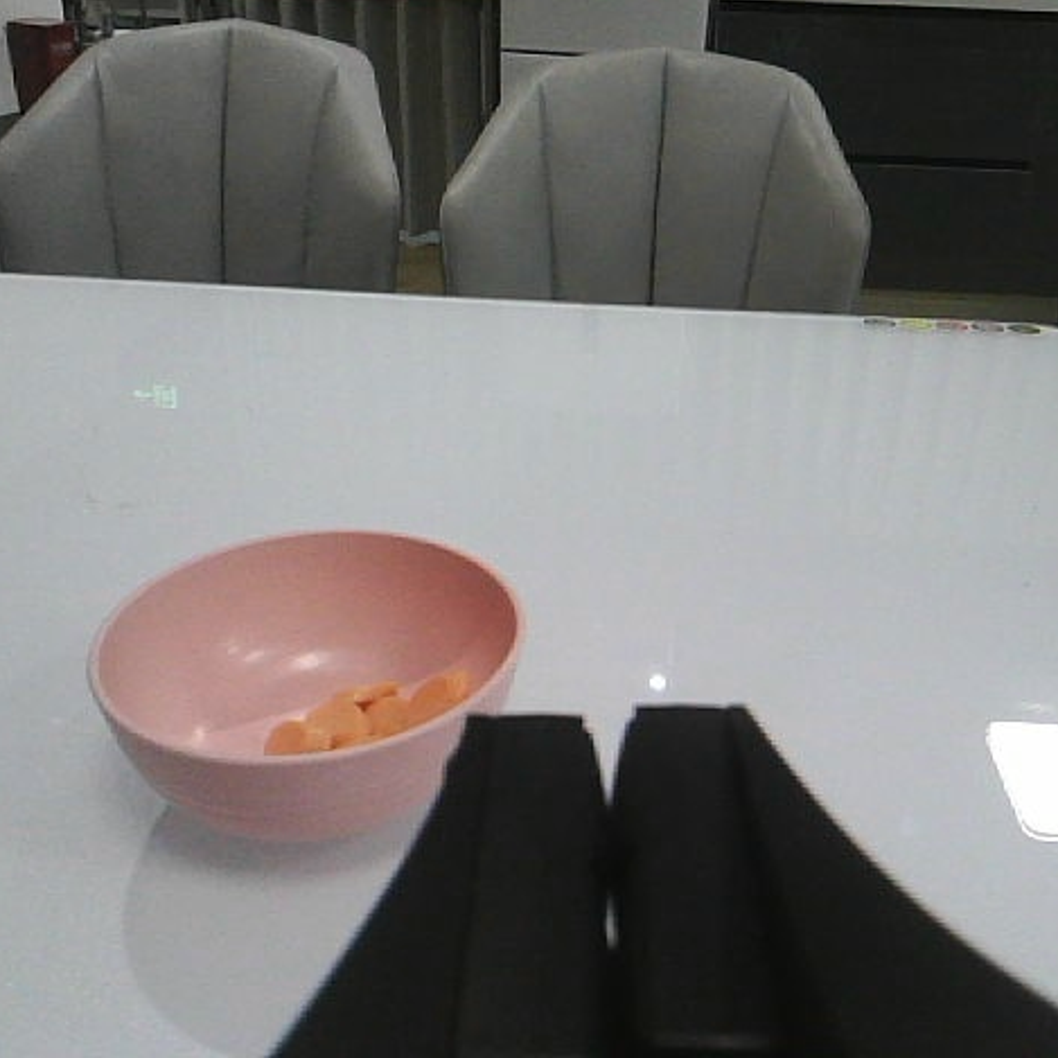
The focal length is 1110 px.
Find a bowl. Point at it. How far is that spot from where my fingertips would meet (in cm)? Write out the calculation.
Where the fingertips would meet: pixel (610, 795), depth ≈ 11.7 cm
Bowl: pixel (256, 630), depth ≈ 39.6 cm
Forward = object depth - fingertip depth = 39.6 - 11.7 = 27.9 cm
Right of the fingertips ≈ -11.9 cm
Down from the fingertips ≈ 1.8 cm
Straight-line distance = √(forward² + right² + down²) = √(27.9² + (-11.9)² + 1.8²) = 30.4 cm
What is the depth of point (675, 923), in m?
0.08
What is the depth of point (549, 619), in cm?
47.7
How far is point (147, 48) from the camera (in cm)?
131.2
